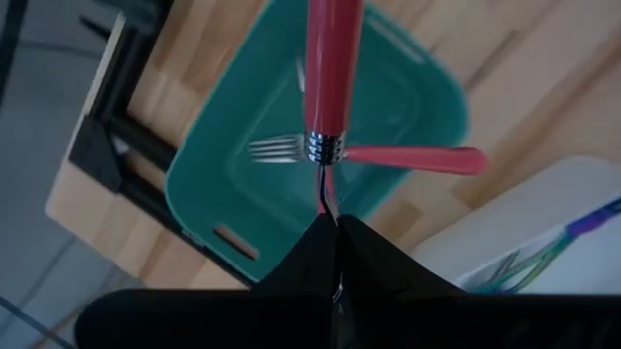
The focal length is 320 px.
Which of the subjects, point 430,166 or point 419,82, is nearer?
point 430,166

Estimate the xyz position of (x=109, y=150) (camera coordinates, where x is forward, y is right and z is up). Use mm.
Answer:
(307, -196, 24)

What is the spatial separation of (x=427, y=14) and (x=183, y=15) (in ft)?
0.671

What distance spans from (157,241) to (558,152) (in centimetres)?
40.4

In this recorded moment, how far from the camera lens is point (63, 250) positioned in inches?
60.91

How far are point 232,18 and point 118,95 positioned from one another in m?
0.129

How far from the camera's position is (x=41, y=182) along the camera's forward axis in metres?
1.435

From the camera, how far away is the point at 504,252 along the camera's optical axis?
21.1cm

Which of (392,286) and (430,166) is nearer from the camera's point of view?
(392,286)

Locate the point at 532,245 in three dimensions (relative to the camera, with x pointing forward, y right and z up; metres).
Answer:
(0.280, 0.200, -0.064)

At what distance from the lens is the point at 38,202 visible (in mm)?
1480

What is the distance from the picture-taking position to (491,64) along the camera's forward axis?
0.244 metres

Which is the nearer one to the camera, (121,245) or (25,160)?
(121,245)

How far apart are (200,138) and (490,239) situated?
0.229 m

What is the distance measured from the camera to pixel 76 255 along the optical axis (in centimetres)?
154.1

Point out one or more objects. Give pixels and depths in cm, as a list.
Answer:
- red-handled fork (324, 65): 7.5 cm

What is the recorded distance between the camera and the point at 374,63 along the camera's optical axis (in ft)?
0.839

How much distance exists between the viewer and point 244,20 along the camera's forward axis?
26.8cm
